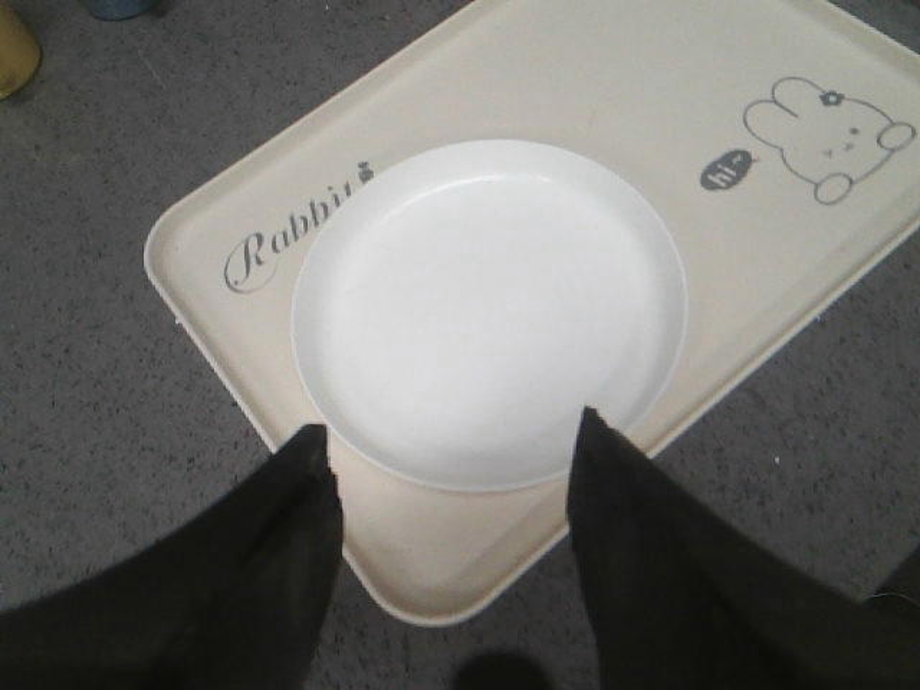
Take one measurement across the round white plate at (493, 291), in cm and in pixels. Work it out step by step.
Actual span ~ 18.1 cm
Opposite edges: (326, 422), (649, 204)
Span in pixels = sqrt((649 - 326)**2 + (422 - 204)**2) = 390 px
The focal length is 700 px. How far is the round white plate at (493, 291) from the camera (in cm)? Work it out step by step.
Distance from the camera = focal length * actual span / span in pixels = 700 * 18.1 / 390 = 32.5 cm
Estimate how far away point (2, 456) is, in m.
0.344
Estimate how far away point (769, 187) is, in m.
0.350
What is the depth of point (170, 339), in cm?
36.0
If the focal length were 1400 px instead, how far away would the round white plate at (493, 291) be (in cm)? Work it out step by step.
Distance from the camera = focal length * actual span / span in pixels = 1400 * 18.1 / 390 = 65.0 cm
